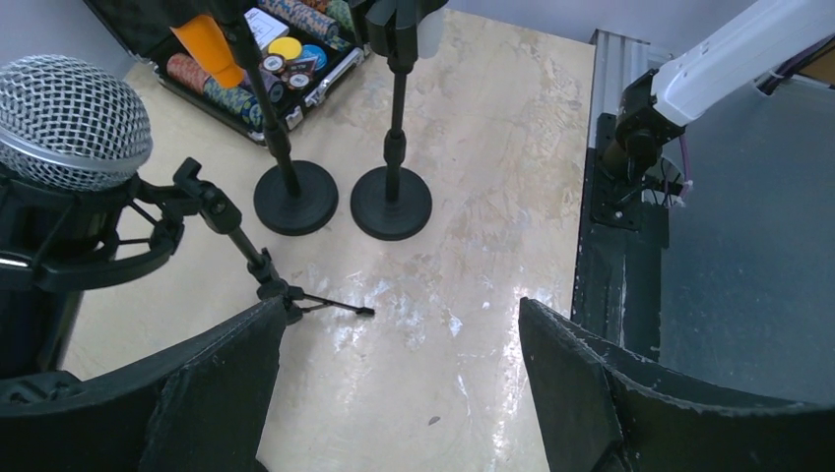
<question>Which half of the picture would contain the small tripod at (189, 199), left or right, after a flip that keeps the top and bottom edges where they are?</question>
<answer>right</answer>
<question>Would `dist(the microphone at (77, 143)) > dist(the small tripod at (189, 199))` evaluate to true, with dist measured from the camera?</question>
<answer>no</answer>
<question>To blur out the microphone at (77, 143) for privacy, which half of the image can stay sharp, left or right?</question>
<answer>right</answer>
<question>If something struck the small tripod at (189, 199) on its left as seen in the photo, would the small tripod at (189, 199) move toward the edge or the middle of the frame?</question>
<answer>the middle</answer>
